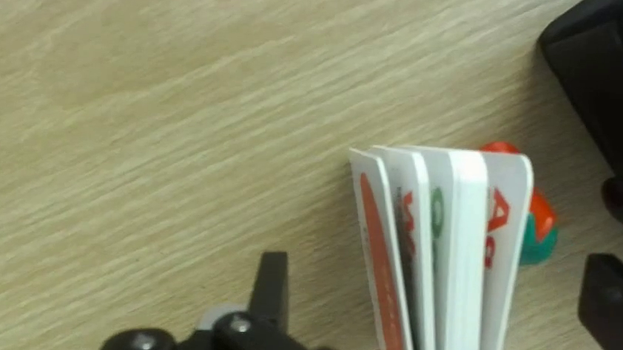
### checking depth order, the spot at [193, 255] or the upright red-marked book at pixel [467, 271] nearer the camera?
The upright red-marked book at pixel [467, 271] sits closer.

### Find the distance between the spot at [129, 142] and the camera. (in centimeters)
Looks like 23 cm.

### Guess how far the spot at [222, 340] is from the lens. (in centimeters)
Looks like 11 cm.

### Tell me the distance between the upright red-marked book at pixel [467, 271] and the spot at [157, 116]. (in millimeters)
Roughly 139 mm.

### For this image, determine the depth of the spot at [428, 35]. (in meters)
Estimated at 0.23 m.

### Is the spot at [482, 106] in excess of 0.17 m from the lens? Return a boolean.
True

